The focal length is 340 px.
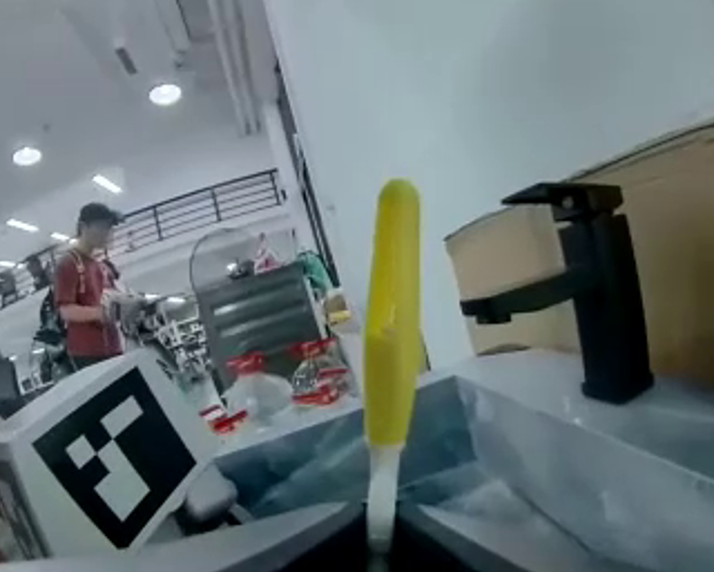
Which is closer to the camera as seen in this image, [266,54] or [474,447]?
[474,447]

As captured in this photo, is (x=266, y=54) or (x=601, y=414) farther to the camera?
(x=266, y=54)

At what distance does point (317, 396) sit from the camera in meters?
0.93

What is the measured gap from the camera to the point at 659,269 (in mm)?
233

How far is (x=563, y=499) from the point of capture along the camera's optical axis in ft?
0.75

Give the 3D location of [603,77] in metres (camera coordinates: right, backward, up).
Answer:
(0.252, -0.276, 0.231)

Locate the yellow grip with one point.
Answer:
(396, 311)

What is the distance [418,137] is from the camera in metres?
0.74

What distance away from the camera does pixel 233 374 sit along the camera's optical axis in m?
1.24

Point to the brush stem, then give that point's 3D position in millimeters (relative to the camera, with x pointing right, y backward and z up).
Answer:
[380,535], at (6, -85, -76)

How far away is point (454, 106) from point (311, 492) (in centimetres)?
66.5

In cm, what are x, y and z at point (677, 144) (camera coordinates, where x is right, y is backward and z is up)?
(25.8, -19.9, 12.8)

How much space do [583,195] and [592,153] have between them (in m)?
0.17

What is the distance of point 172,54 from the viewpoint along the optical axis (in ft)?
13.49

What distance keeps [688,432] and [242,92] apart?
623.1 cm

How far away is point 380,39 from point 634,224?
803 mm

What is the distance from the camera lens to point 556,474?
23.5 cm

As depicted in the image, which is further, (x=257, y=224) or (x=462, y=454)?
(x=257, y=224)

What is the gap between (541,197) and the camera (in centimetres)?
22.5
